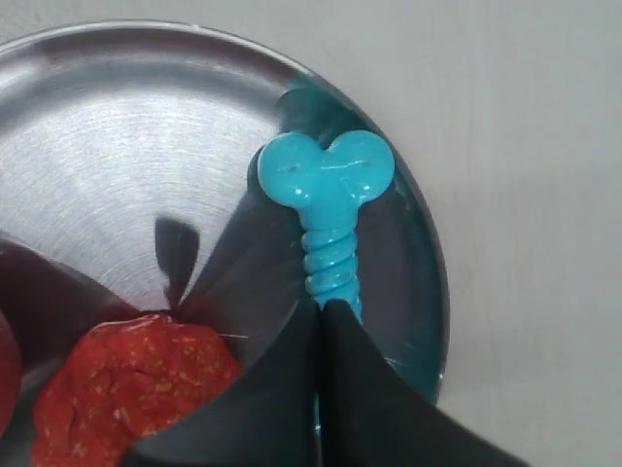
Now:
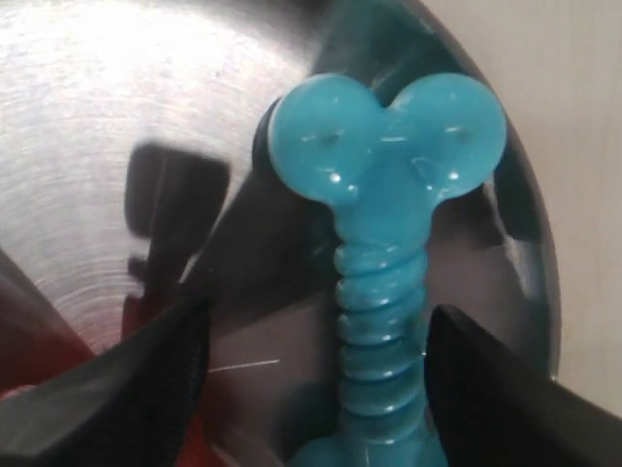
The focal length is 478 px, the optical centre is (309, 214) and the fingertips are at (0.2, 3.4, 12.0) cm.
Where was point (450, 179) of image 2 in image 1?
[365, 189]
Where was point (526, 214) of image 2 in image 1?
[419, 216]
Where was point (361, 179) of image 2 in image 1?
[312, 191]
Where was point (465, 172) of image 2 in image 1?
[372, 185]
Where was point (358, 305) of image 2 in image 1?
[316, 267]
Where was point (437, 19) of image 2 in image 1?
[354, 102]
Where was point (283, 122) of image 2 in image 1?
[265, 160]
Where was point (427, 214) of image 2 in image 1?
[353, 211]
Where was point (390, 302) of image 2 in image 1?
[335, 263]
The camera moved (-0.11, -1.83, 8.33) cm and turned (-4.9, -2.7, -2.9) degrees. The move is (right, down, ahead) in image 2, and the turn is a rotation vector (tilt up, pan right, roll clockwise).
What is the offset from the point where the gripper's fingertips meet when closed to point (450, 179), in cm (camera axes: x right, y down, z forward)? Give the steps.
Match in image 1: (365, 189)
Lens distortion: small
Corrected for the turn = (365, 189) rotated by (4.9, 2.7, 2.9) degrees = (391, 151)
Parallax in x = 391 - 450 = -59 px
Pixels from centre = 391 - 309 = 82 px
Depth = (focal length * move right - pixels from centre * move ahead) / parallax = (478 * (-0.11) - 82 * 8.33) / (-59) = (-52.58 - 683.06) / (-59) = -735.64 / (-59) = 12.5 cm
Right of the camera = (x - centre x) * depth / focal length = (450 - 309) * 12.5 / 478 = 3.7 cm
Down from the camera = (y - centre y) * depth / focal length = (179 - 214) * 12.5 / 478 = -0.9 cm
From the fingertips = (right, down, depth) - fingertips = (3.7, -0.9, 12.5) - (0.2, 3.4, 12.0) = (3.5, -4.3, 0.5) cm
Would closing now pinch that exact spot? no
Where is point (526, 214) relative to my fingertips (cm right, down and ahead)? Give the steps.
Match in image 1: (419, 216)
Lens distortion: small
Corrected for the turn = (419, 216) rotated by (4.9, 2.7, 2.9) degrees = (444, 181)
Parallax in x = 444 - 526 = -82 px
Pixels from centre = 444 - 309 = 135 px
Depth = (focal length * move right - pixels from centre * move ahead) / parallax = (478 * (-0.11) - 135 * 8.33) / (-82) = (-52.58 - 1124.55) / (-82) = -1177.13 / (-82) = 14.4 cm
Right of the camera = (x - centre x) * depth / focal length = (526 - 309) * 14.4 / 478 = 6.5 cm
Down from the camera = (y - centre y) * depth / focal length = (214 - 214) * 14.4 / 478 = 0.0 cm
From the fingertips = (right, down, depth) - fingertips = (6.5, 0.0, 14.4) - (0.2, 3.4, 12.0) = (6.3, -3.4, 2.4) cm
Would closing now pinch that exact spot? no
